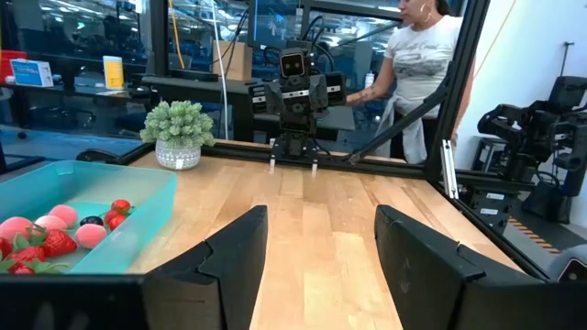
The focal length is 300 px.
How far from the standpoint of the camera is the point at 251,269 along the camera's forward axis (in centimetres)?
8.4

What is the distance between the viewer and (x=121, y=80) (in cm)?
214.8

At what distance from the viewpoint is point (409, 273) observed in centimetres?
7.8

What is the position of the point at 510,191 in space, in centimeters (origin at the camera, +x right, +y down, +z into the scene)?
(56.4, 6.0, 77.5)

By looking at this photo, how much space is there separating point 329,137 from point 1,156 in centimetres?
309.9

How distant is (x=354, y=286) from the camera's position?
0.362 meters

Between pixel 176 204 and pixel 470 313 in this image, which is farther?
pixel 176 204

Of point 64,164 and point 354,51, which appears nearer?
point 64,164

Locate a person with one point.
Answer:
(417,63)

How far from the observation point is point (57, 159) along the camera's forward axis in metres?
2.879

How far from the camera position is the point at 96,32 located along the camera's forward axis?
2591mm

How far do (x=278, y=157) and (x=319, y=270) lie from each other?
1.373 ft

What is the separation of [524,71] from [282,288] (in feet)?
10.243

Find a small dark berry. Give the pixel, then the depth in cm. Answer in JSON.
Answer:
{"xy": [90, 221], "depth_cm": 38.8}

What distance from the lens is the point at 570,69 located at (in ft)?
8.124

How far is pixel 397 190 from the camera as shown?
691mm

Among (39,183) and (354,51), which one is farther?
(354,51)

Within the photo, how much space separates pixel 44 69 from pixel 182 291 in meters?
2.583

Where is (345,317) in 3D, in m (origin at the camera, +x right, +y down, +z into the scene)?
(0.052, 0.159, 0.315)
